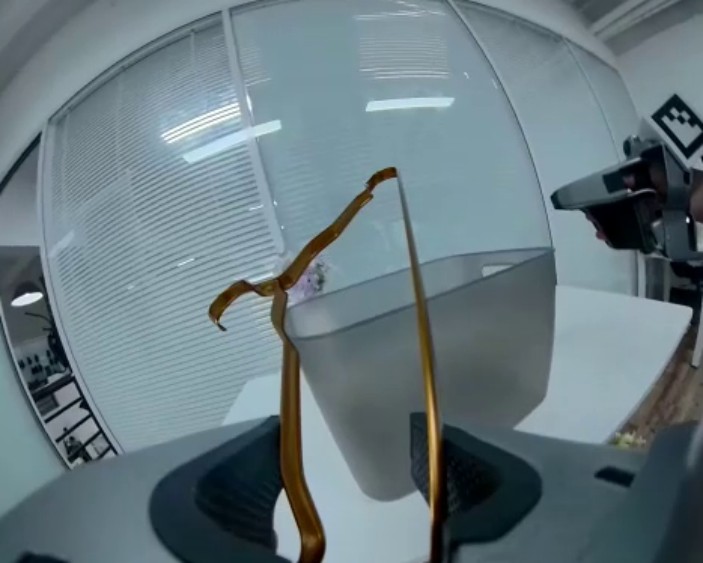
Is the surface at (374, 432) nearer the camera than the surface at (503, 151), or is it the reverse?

surface at (374, 432)

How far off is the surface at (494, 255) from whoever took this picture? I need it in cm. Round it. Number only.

36

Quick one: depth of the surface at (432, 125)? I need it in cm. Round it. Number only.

73

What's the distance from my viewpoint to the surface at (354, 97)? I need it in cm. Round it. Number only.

69

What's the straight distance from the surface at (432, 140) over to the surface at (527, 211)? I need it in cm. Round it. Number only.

48

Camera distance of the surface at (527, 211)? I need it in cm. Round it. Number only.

79

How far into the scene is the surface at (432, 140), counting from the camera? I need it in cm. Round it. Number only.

73

